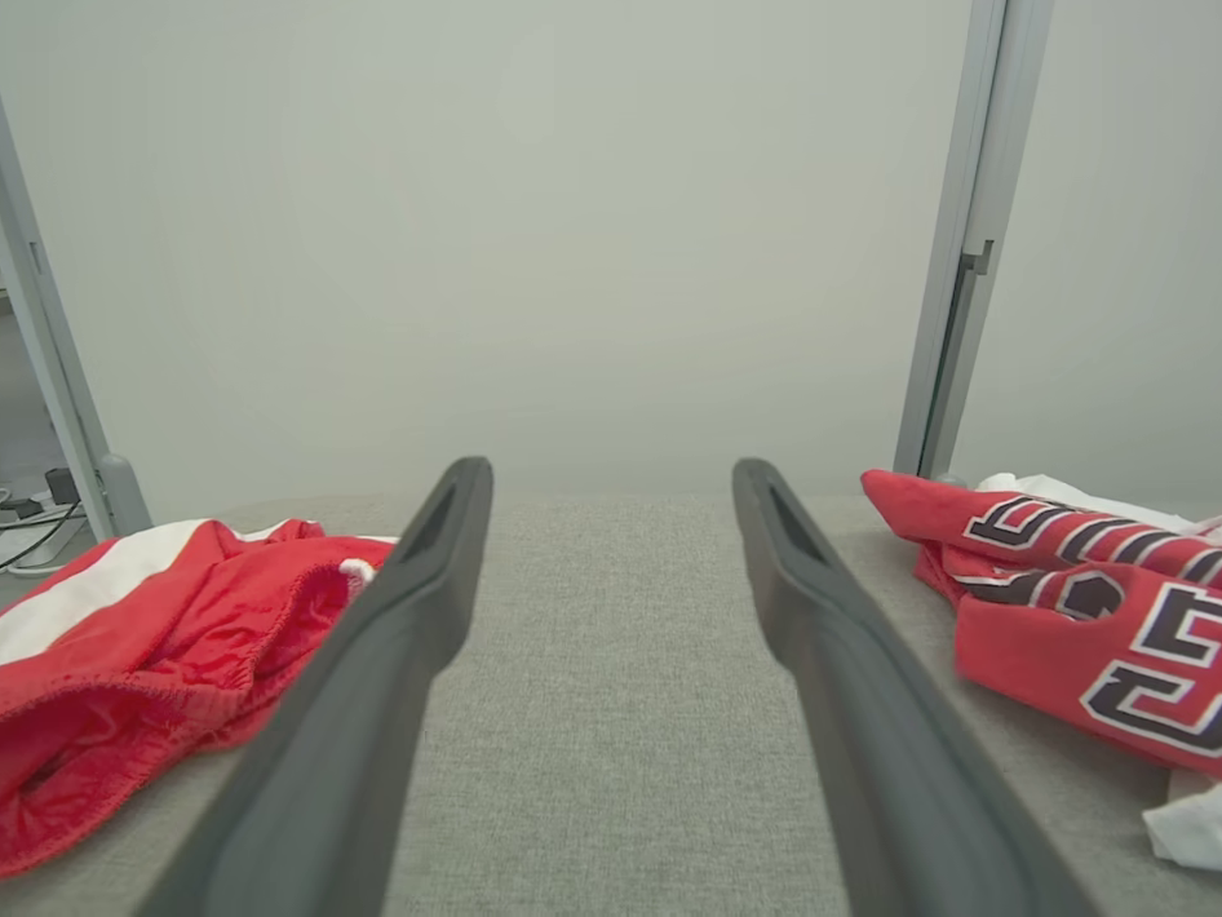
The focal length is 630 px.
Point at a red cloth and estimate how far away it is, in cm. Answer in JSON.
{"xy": [1220, 650], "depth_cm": 19.1}
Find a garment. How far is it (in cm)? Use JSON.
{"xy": [89, 682], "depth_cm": 20.1}
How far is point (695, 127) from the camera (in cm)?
59.6
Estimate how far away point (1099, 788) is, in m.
0.220
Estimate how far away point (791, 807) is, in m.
0.219
